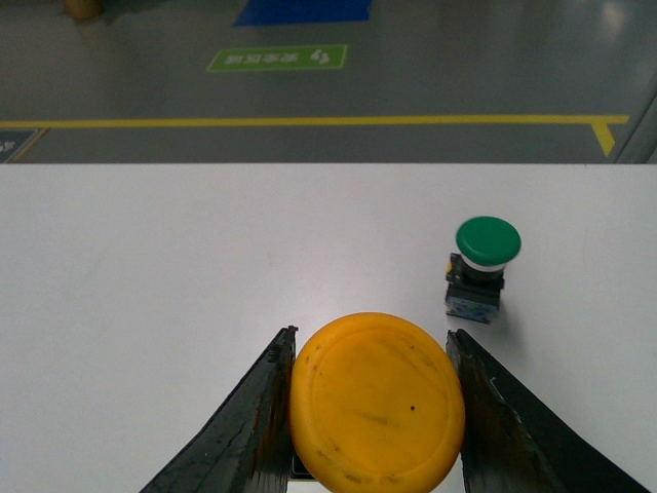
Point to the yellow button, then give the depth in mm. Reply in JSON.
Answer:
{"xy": [376, 402], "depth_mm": 79}

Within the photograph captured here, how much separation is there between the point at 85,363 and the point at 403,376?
30.1 centimetres

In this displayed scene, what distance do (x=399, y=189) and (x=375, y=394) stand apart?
32.6 cm

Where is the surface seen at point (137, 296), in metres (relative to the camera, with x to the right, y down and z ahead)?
(-0.160, 0.037, 0.339)

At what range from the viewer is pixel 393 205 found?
14.76 inches

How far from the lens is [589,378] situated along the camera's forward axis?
257 millimetres

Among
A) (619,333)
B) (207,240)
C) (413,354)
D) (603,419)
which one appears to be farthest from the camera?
(207,240)

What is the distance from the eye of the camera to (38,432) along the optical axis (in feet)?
0.889

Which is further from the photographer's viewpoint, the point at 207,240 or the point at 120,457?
the point at 207,240

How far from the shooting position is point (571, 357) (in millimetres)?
267

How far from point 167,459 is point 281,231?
0.197 metres

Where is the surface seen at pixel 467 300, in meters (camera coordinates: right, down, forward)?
(0.093, 0.033, 0.276)

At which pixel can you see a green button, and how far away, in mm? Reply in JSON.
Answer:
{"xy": [482, 269], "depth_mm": 248}

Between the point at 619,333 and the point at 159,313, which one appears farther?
the point at 159,313

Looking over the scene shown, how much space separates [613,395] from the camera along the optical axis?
249 mm

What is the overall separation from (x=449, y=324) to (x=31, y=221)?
16.54 inches

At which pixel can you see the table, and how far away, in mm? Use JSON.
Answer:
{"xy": [153, 256], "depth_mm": 367}

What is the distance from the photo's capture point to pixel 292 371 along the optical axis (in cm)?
8.8

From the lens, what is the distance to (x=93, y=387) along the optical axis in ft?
0.944

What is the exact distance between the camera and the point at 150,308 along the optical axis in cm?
32.8
